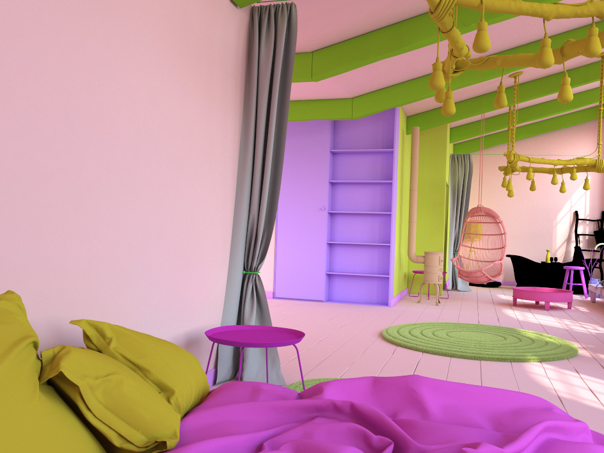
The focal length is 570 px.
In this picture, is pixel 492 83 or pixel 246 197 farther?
pixel 492 83

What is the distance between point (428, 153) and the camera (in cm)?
1046

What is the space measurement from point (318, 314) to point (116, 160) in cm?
501

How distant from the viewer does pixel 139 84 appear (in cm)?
294

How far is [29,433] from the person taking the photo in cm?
145

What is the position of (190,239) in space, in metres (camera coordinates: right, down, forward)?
(-0.69, 0.08, 3.52)

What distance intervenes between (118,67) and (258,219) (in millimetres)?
1684

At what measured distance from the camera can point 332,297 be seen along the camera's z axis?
29.3 feet

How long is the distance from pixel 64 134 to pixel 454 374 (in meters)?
3.35

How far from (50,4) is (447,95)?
108 inches

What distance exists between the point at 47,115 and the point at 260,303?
2.24 meters

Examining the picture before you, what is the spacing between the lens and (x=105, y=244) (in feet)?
8.85

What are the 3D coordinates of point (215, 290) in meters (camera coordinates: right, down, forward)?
(-0.59, 0.44, 3.88)

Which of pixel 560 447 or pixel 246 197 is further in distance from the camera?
pixel 246 197

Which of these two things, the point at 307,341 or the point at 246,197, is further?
the point at 307,341

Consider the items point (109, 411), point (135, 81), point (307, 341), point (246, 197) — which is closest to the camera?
point (109, 411)

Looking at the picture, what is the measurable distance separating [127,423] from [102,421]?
0.08 metres

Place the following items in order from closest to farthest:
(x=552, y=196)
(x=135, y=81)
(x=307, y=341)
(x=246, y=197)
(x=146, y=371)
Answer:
(x=146, y=371)
(x=135, y=81)
(x=246, y=197)
(x=307, y=341)
(x=552, y=196)

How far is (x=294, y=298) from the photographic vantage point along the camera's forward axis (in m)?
8.83

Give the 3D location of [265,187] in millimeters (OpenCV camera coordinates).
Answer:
(-268, -281, 4130)

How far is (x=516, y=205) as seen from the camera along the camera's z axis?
13.1m

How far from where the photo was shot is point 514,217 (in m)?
13.1

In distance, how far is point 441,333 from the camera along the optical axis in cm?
595
